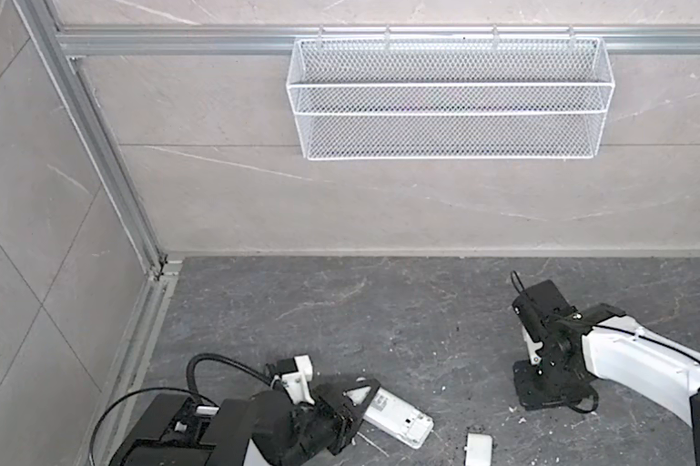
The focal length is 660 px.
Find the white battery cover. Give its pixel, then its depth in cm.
(477, 453), 97.0 cm
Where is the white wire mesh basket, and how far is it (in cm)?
(420, 108), 95.5 cm
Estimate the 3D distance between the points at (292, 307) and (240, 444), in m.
0.582
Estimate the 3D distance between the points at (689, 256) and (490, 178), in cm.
41.9
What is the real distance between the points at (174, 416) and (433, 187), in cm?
67.6
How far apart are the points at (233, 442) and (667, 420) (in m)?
0.685
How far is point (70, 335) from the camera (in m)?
1.000
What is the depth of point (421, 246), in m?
1.251
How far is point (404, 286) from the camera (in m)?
1.188
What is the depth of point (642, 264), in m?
1.228
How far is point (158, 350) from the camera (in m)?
1.100
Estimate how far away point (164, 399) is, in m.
0.621
